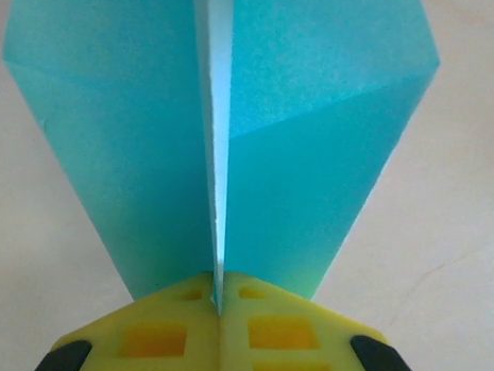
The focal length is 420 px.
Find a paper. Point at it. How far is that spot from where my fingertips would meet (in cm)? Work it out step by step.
Where the fingertips would meet: at (221, 294), depth ≈ 9.4 cm
Paper: at (203, 161), depth ≈ 10.2 cm
Ahead = object depth - fingertip depth = 10.2 - 9.4 = 0.8 cm
Right of the fingertips ≈ -0.4 cm
Down from the fingertips ≈ -2.9 cm
Total distance = sqrt(ahead^2 + right^2 + down^2) = sqrt(0.8^2 + (-0.4)^2 + (-2.9)^2) = 3.0 cm
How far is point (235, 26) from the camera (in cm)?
11.2
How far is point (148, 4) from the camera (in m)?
0.097
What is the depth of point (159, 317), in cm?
7.2
